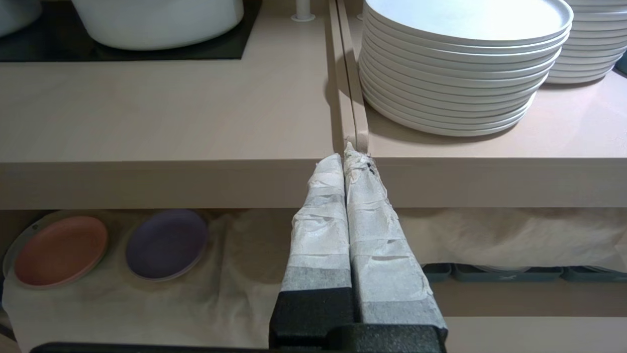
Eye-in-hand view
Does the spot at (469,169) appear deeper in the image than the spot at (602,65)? No
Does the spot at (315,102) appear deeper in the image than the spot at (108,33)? No
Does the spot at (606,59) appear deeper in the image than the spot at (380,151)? Yes
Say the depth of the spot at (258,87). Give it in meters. I'd say 0.486 m.
